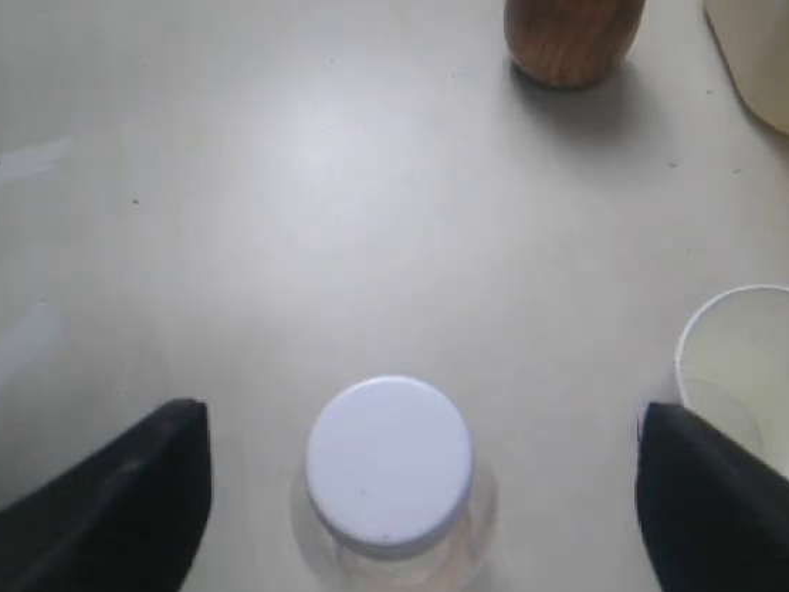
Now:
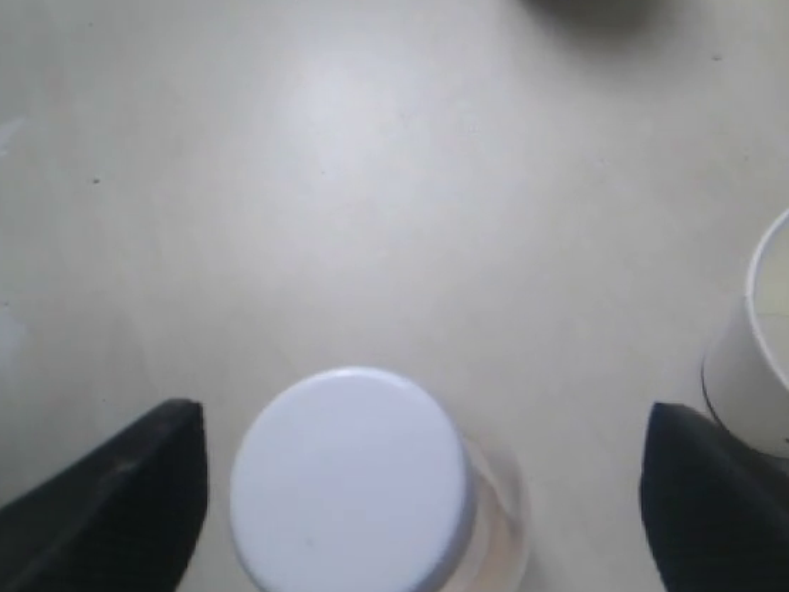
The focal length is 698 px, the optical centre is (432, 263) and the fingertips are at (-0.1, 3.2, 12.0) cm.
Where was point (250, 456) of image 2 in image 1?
[322, 431]
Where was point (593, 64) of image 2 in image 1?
[573, 158]
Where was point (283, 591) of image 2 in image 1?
[343, 523]
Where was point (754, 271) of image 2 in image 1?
[683, 343]
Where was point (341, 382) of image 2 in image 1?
[386, 386]
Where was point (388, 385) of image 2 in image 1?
[419, 390]
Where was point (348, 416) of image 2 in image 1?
[391, 410]
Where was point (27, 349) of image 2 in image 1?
[58, 344]
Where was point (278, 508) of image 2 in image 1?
[342, 468]
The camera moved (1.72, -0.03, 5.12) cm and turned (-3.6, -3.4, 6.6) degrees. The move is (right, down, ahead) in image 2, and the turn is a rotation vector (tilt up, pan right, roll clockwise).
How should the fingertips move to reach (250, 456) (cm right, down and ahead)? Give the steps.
Match in image 1: (322, 431)
Lens distortion: small
With the camera's turn undone = (322, 431) rotated by (3.6, 3.4, -6.6) degrees = (382, 393)
Disparity in x = 382 − 250 = 132 px
Pixels from centre = 382 − 432 = -50 px
Depth = (focal length × move right − pixels from centre × move ahead) ÷ disparity = (698 × 1.72 − (-50) × 5.12) ÷ 132 = (1200.56 − (-256)) ÷ 132 = 1456.56 ÷ 132 = 11.0 cm
Right of the camera = (x − centre x) × depth ÷ focal length = (250 − 432) × 11.0 ÷ 698 = -2.9 cm
Down from the camera = (y − centre y) × depth ÷ focal length = (456 − 263) × 11.0 ÷ 698 = 3.0 cm
From the fingertips = (right, down, depth) − fingertips = (-2.9, 3.0, 11.0) − (-0.1, 3.2, 12.0) = (-2.8, -0.2, -1.0) cm
Between the fingers? maybe
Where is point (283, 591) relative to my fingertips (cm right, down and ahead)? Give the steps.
Match in image 1: (343, 523)
Lens distortion: small
With the camera's turn undone = (343, 523) rotated by (3.6, 3.4, -6.6) degrees = (413, 479)
Disparity in x = 413 − 283 = 130 px
Pixels from centre = 413 − 432 = -19 px
Depth = (focal length × move right − pixels from centre × move ahead) ÷ disparity = (698 × 1.72 − (-19) × 5.12) ÷ 130 = (1200.56 − (-97.28)) ÷ 130 = 1297.84 ÷ 130 = 10.0 cm
Right of the camera = (x − centre x) × depth ÷ focal length = (283 − 432) × 10.0 ÷ 698 = -2.1 cm
Down from the camera = (y − centre y) × depth ÷ focal length = (591 − 263) × 10.0 ÷ 698 = 4.7 cm
From the fingertips = (right, down, depth) − fingertips = (-2.1, 4.7, 10.0) − (-0.1, 3.2, 12.0) = (-2.0, 1.5, -2.0) cm
Between the fingers? maybe
